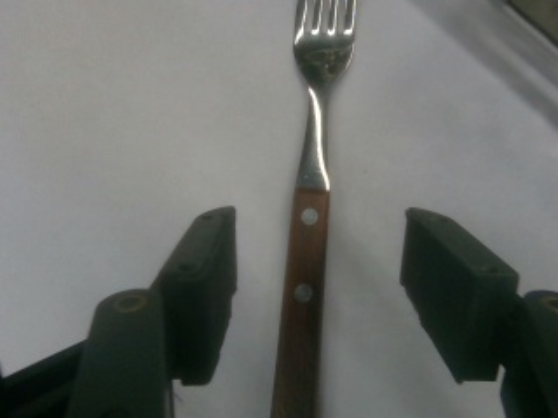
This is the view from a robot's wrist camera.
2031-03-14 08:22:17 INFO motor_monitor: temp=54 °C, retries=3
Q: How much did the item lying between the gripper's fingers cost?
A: I can't tell its price from the photo.
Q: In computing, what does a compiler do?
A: A compiler translates source code written by a programmer into another form, usually machine code, that a computer can run.
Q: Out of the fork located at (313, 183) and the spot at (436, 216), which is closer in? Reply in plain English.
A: Pretty sure it's the spot at (436, 216).
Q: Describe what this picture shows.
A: A metal fork with a brown wooden handle lies on a plain whitish surface between two dark gripper fingers.
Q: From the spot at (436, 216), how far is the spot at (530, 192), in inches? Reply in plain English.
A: About 2.8 inches apart.
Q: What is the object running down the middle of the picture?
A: A fork
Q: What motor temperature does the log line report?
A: The log line reports a motor temperature of 54 °C.
